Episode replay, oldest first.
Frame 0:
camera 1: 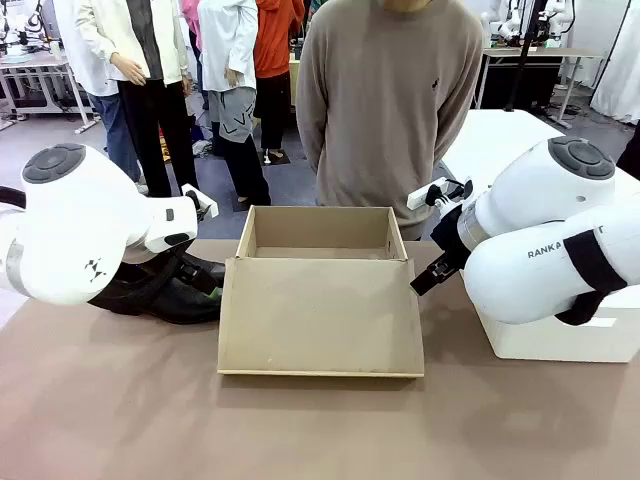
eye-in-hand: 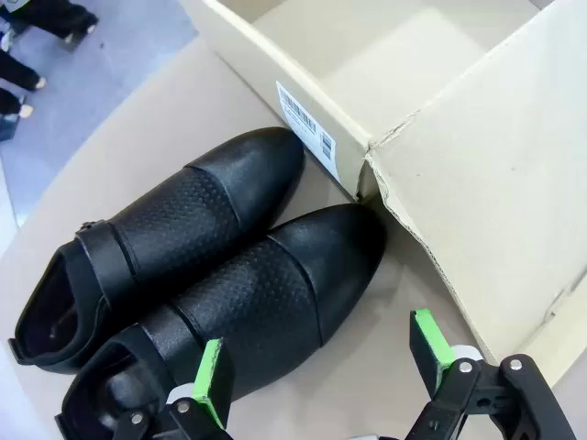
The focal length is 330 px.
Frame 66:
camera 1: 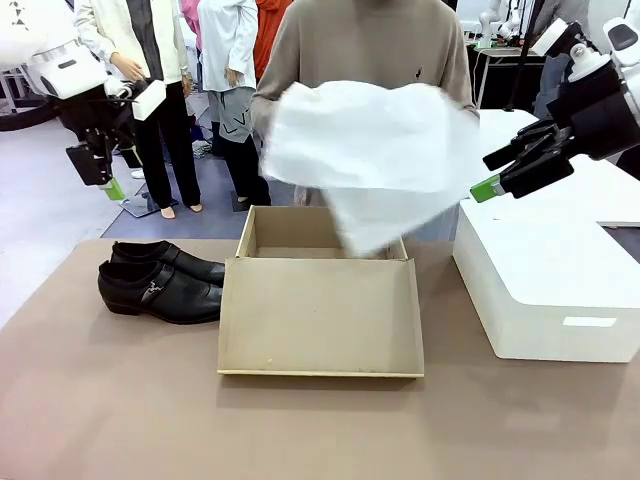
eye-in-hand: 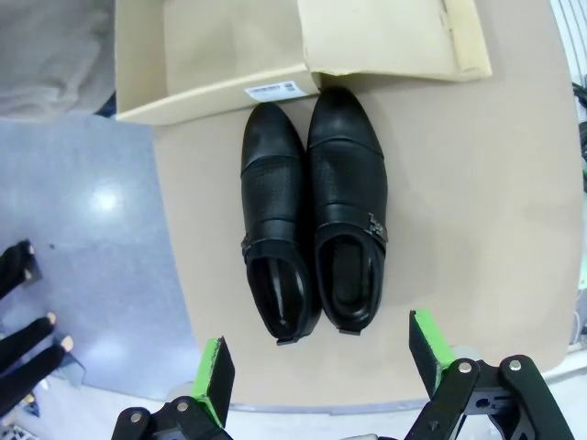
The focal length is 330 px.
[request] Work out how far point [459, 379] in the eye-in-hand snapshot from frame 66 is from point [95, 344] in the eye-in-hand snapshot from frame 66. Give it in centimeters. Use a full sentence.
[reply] The distance of point [459, 379] in the eye-in-hand snapshot from frame 66 from point [95, 344] in the eye-in-hand snapshot from frame 66 is about 216.6cm.
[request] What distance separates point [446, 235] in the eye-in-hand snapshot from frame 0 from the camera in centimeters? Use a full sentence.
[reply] Measured from the camera, point [446, 235] in the eye-in-hand snapshot from frame 0 is 15.5cm away.
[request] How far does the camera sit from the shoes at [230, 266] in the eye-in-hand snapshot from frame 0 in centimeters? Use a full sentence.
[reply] In camera coordinates, the shoes at [230, 266] in the eye-in-hand snapshot from frame 0 has a depth of 21.1cm.
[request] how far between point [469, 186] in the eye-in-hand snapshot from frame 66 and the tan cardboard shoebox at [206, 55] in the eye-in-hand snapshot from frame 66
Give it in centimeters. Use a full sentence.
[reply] The distance separating point [469, 186] in the eye-in-hand snapshot from frame 66 and the tan cardboard shoebox at [206, 55] in the eye-in-hand snapshot from frame 66 is roughly 38.2cm.
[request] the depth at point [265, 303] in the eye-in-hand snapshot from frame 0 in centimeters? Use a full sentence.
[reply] The camera is separated from point [265, 303] in the eye-in-hand snapshot from frame 0 by 20.1cm.
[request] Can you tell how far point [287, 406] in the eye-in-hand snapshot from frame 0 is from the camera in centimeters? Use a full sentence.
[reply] By my estimate, point [287, 406] in the eye-in-hand snapshot from frame 0 is 24.0cm from the camera.
